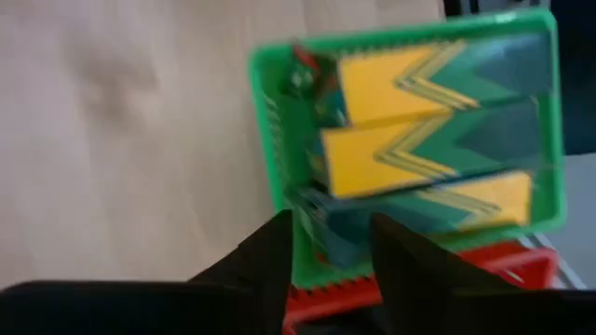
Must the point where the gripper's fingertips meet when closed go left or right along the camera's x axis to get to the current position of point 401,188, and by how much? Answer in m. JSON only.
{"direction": "right", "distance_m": 0.033}

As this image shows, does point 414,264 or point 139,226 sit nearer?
point 414,264

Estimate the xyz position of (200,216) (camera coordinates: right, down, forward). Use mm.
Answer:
(-63, 29, 189)

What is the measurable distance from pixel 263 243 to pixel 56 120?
0.163 m

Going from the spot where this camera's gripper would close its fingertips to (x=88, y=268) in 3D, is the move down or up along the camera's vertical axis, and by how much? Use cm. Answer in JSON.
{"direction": "down", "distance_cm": 4.1}

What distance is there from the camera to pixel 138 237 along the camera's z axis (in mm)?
184

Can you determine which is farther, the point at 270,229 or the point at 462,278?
the point at 270,229

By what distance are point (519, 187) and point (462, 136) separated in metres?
0.039

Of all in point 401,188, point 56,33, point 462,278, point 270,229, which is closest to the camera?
point 462,278

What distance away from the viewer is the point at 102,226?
0.179 metres

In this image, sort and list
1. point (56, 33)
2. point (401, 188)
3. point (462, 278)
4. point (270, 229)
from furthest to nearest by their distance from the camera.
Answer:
point (56, 33) → point (401, 188) → point (270, 229) → point (462, 278)

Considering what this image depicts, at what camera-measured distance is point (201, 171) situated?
0.185m

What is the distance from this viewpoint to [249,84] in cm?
18.3

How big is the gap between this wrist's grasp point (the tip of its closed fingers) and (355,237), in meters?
0.027

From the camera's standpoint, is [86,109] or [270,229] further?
[86,109]

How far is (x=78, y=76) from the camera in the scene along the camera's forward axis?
0.166m

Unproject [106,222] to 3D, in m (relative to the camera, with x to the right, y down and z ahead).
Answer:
(-0.116, 0.032, 0.179)

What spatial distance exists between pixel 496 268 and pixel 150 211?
204 millimetres

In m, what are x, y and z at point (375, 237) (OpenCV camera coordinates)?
(0.024, 0.022, 0.097)

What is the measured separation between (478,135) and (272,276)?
11.2cm

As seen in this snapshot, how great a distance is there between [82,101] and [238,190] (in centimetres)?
10.1

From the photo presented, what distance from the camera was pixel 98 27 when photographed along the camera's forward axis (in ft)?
0.540

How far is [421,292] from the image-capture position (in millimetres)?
69

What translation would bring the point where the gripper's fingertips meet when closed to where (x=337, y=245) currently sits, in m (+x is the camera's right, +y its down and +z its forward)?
(0.006, 0.013, 0.021)

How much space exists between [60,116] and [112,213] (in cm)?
6.1

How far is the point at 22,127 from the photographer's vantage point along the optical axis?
0.541 feet

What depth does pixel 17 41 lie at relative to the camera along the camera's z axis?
159 mm
